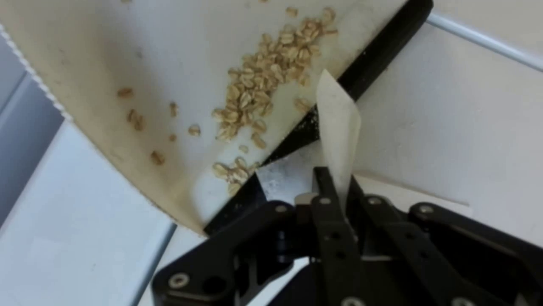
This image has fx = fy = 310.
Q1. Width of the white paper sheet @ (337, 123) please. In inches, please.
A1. 0.7in.

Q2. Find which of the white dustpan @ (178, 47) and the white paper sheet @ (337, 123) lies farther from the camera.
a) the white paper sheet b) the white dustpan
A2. b

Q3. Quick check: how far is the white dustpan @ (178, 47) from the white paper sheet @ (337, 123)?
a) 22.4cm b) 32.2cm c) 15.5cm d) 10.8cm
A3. d

